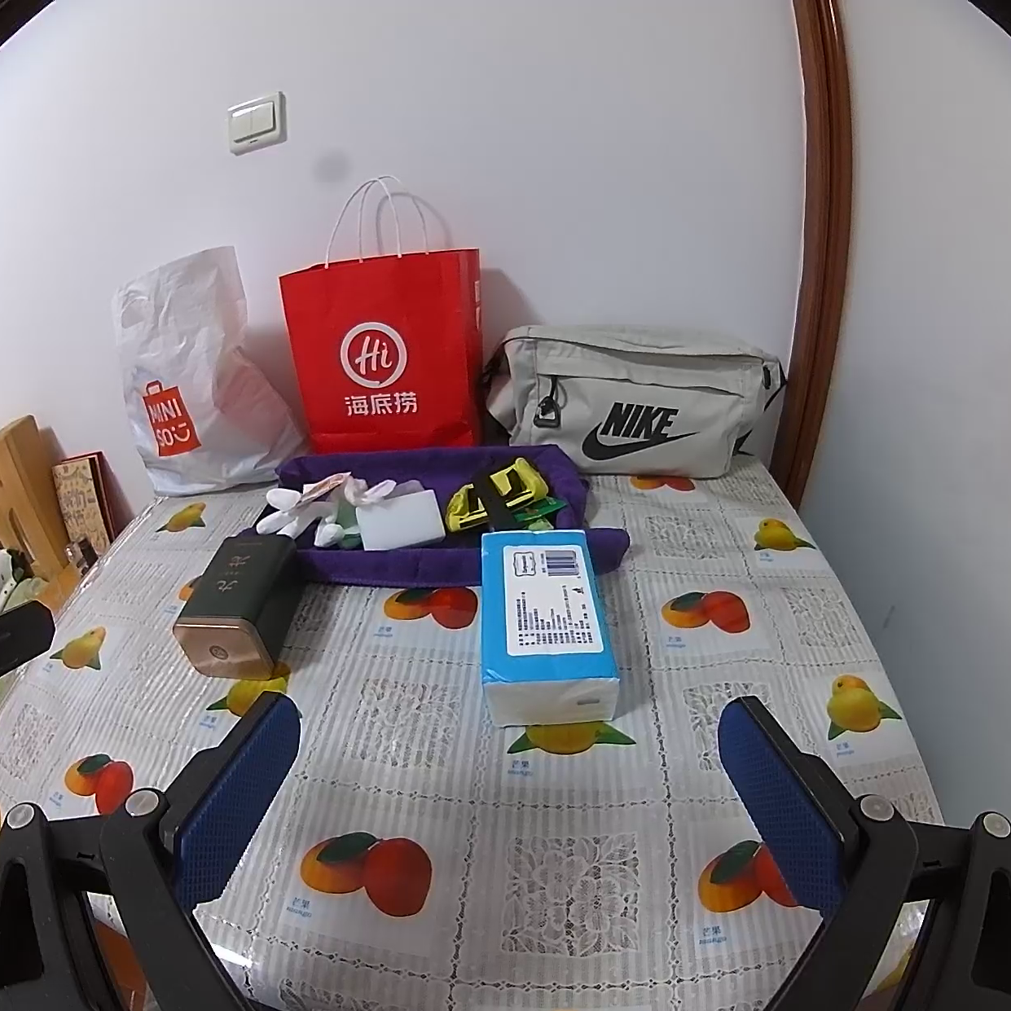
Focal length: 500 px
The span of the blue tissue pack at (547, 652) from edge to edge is 86 millimeters.
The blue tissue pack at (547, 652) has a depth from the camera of 324 millimeters.
